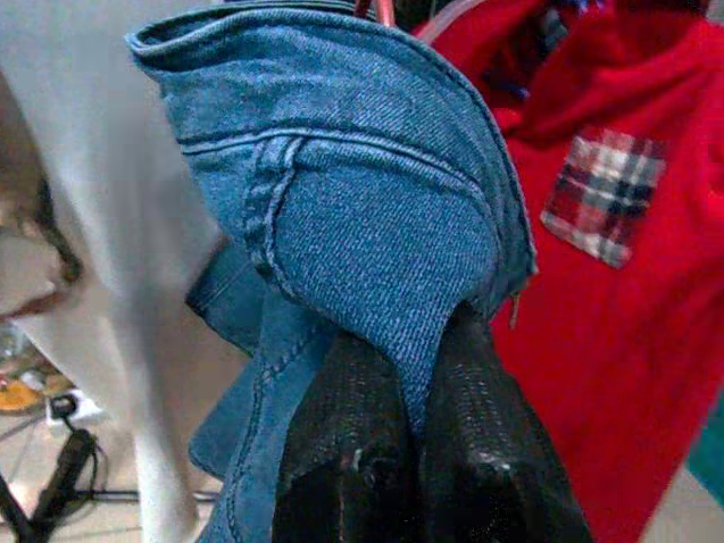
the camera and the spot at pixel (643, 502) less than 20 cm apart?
No
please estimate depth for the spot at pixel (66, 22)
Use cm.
26.6 cm
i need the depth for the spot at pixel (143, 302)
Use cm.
36.5 cm
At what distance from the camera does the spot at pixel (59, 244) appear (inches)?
12.0 in
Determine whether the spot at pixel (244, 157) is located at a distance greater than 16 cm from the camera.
No
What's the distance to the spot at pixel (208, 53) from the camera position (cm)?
11.0 cm
